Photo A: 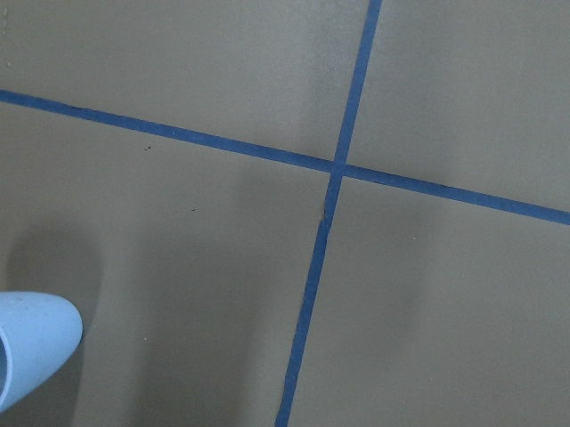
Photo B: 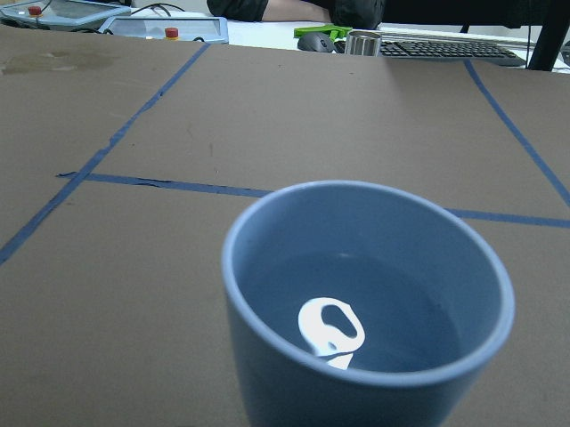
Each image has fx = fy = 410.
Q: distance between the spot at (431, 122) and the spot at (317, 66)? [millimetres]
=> 211mm
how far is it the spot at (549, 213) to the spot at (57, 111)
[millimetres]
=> 470mm
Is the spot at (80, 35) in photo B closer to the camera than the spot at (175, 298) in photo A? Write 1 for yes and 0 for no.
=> 0
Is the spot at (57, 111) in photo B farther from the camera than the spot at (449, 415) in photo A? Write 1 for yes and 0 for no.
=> 1
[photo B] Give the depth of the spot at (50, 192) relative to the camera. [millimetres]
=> 313mm
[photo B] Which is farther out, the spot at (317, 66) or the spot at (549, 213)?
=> the spot at (317, 66)
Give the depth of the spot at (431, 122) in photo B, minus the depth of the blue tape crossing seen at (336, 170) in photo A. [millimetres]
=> 114mm
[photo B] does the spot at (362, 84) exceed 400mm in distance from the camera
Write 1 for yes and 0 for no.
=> 1
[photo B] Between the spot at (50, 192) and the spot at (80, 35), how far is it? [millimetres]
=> 462mm
